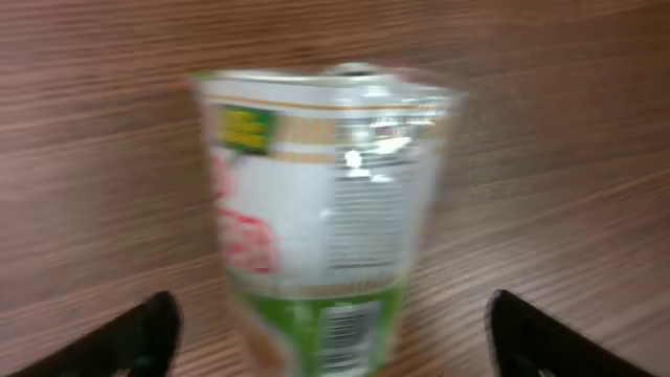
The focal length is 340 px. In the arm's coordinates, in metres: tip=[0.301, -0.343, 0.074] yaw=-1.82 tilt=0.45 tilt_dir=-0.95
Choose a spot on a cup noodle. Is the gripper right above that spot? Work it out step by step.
Cup noodle: at (313, 209)
Spot straight below the gripper: (324, 296)
Error right in the image: about -0.005 m
Error up in the image: about 0.029 m
Image right, in the arm's axes = (cos(yaw), sin(yaw)) = (cos(-1.82), sin(-1.82)) = (-0.247, -0.969)
Image up, in the arm's axes = (-sin(yaw), cos(yaw)) = (0.969, -0.247)
Move = error right * image right + error up * image up = -0.005 * (-0.247, -0.969) + 0.029 * (0.969, -0.247) = (0.029, -0.002) m
Goal = tip + move = (0.301, -0.343) + (0.029, -0.002) = (0.330, -0.345) m
Distance to move = sqrt(0.029^2 + (-0.002)^2) = 0.029 m
Lined up (within 0.02 m)? 0.029 >= 0.02, so no
